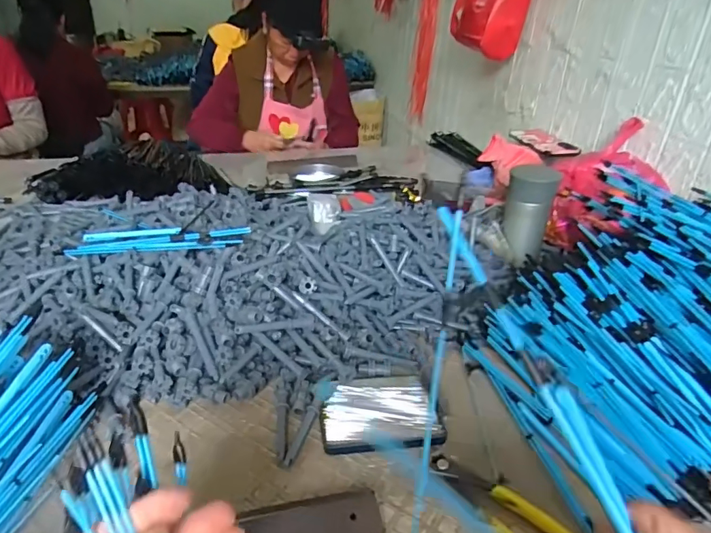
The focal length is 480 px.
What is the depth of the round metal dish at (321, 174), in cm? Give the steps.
Edges: (293, 176), (345, 171)
Actual size across the line of sight ~ 12.8 cm
Apparent size = sqrt((345 - 293)**2 + (176 - 171)**2) = 52 px
Depth = focal length * actual size / apparent size = 480 * 12.8 / 52 = 118.2 cm
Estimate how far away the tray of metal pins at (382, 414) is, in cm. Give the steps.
Edges: (319, 426), (440, 415)
Actual size across the line of sight ~ 13.3 cm
Apparent size = sqrt((440 - 319)**2 + (426 - 415)**2) = 121 px
Depth = focal length * actual size / apparent size = 480 * 13.3 / 121 = 52.8 cm
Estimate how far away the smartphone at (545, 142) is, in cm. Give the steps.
Edges: (513, 130), (574, 155)
Actual size across the line of sight ~ 14.2 cm
Apparent size = sqrt((574 - 513)**2 + (155 - 130)**2) = 66 px
Depth = focal length * actual size / apparent size = 480 * 14.2 / 66 = 103.3 cm
